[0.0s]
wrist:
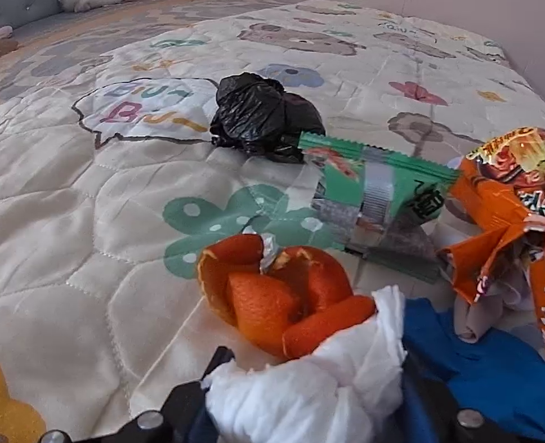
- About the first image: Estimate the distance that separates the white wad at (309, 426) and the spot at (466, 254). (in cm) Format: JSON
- {"result_cm": 9.0}
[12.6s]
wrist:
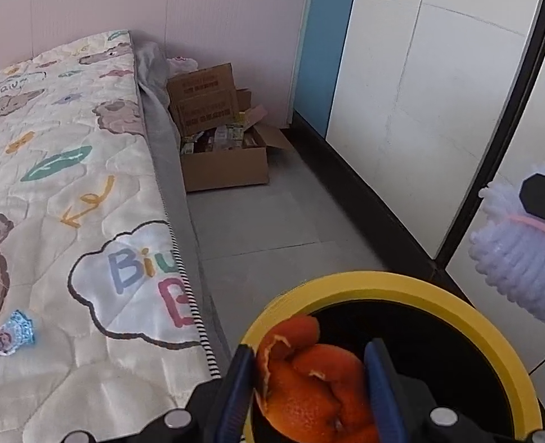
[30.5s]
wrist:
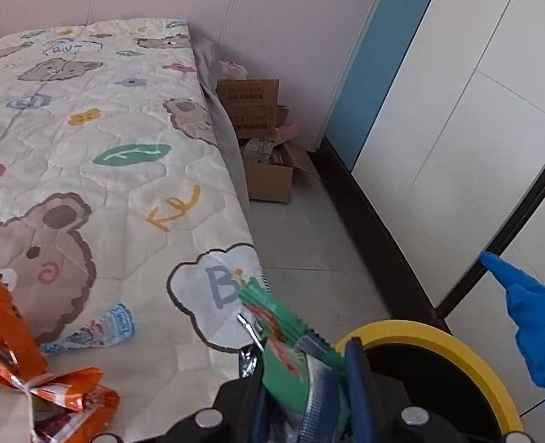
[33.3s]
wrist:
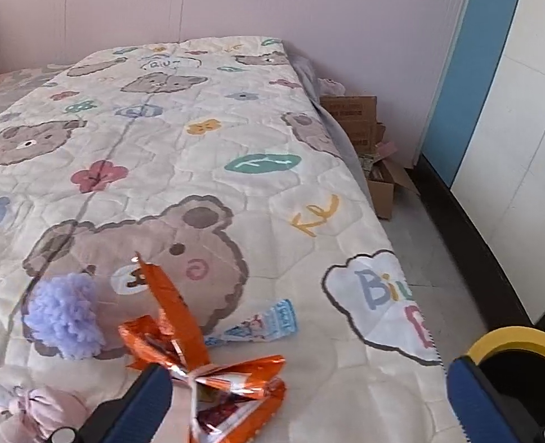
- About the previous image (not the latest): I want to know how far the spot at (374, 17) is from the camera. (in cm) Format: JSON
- {"result_cm": 134.5}
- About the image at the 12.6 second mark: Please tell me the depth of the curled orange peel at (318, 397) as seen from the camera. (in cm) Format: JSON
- {"result_cm": 9.9}
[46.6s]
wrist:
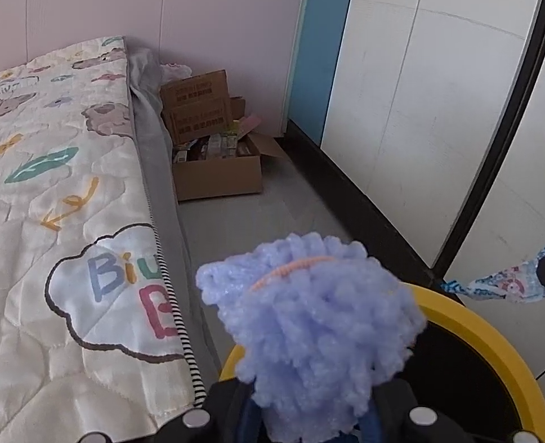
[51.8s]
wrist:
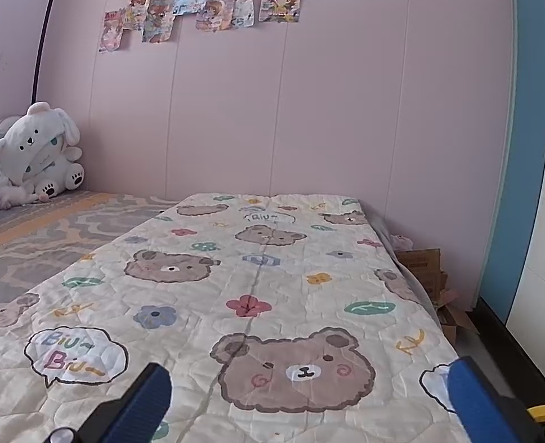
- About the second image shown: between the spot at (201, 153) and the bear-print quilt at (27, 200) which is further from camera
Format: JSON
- {"result": "spot at (201, 153)"}
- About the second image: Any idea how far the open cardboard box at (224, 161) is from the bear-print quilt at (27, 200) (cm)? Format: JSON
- {"result_cm": 106.2}
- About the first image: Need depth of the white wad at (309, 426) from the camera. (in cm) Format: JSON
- {"result_cm": 7.2}
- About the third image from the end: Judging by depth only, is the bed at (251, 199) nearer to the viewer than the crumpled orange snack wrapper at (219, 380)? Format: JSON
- {"result": false}
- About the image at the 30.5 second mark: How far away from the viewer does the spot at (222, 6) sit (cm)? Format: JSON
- {"result_cm": 126.5}
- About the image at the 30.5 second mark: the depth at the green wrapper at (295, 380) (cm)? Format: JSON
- {"result_cm": 9.6}
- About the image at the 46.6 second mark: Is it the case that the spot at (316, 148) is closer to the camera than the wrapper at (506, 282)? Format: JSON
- {"result": false}
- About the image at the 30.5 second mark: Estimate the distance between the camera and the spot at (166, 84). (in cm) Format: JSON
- {"result_cm": 69.3}
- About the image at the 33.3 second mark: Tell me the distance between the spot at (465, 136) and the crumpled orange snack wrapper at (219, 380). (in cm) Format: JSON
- {"result_cm": 140.8}
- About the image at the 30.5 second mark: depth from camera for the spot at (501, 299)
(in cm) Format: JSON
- {"result_cm": 70.2}
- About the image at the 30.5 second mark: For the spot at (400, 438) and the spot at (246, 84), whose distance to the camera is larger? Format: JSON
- {"result": "spot at (246, 84)"}
